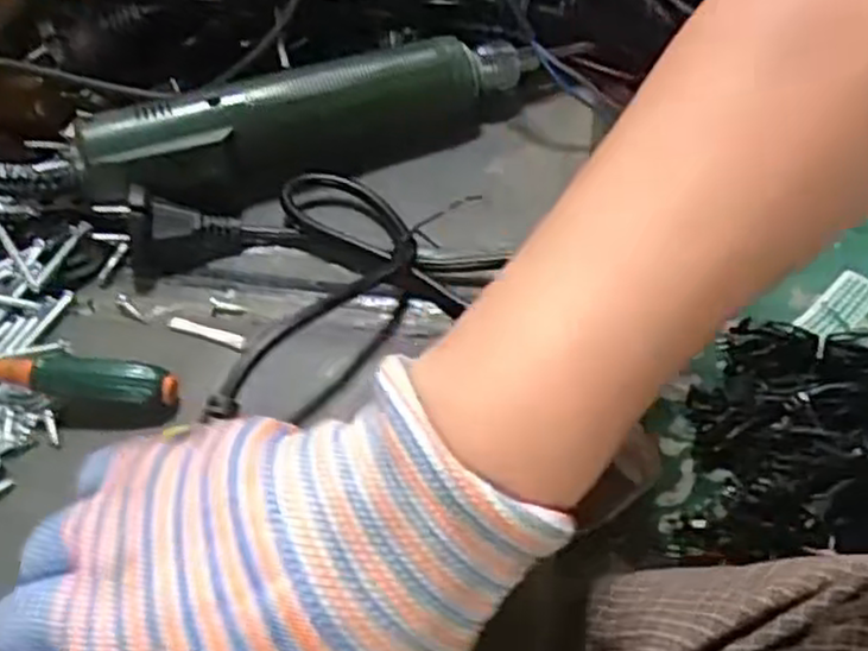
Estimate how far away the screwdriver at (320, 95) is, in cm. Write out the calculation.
Opposite edges: (81, 163), (533, 63)
True size across the view ≈ 21.2 cm
Size in the image = sqrt((533 - 81)^2 + (163 - 63)^2) = 463 px
Focal length ≈ 880 px
Depth = focal length * true size / size in the image = 880 * 21.2 / 463 = 40.3 cm
